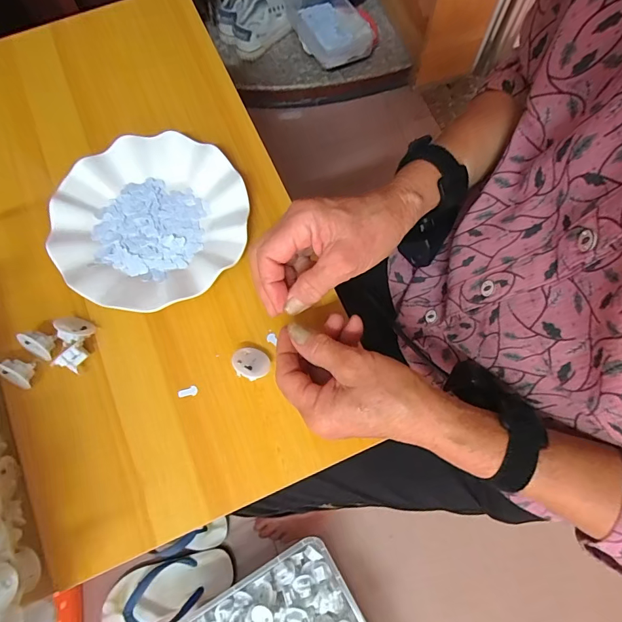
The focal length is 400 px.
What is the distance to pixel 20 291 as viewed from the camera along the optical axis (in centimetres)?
39.5

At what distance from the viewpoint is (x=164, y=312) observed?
361 millimetres

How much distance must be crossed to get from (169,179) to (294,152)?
706 millimetres

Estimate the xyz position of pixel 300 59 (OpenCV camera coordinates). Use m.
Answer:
(-0.028, -0.659, 1.054)

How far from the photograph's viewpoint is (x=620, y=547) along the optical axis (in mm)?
260

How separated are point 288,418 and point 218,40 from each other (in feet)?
3.694

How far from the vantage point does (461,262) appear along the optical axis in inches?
13.43

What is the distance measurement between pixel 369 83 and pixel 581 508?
107.1cm

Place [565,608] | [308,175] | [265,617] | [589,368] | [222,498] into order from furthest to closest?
[308,175] → [565,608] → [265,617] → [222,498] → [589,368]

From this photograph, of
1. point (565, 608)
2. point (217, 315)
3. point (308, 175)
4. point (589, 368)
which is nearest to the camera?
point (589, 368)

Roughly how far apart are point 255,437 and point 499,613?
2.337 ft

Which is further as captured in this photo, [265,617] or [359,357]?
[265,617]

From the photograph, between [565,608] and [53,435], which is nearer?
[53,435]

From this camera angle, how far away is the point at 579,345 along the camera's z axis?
0.258 meters

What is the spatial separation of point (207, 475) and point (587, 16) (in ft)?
1.310

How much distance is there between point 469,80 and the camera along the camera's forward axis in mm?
1094

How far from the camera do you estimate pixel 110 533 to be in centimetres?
32.1

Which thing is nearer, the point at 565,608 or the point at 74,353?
the point at 74,353

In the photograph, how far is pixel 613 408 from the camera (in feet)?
0.763

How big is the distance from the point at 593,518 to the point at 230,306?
0.316m

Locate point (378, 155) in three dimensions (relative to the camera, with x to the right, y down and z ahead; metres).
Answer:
(0.176, -0.404, 1.047)

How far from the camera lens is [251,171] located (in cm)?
42.0

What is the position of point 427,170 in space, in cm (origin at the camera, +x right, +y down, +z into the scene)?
(9.2, -11.0, 31.7)
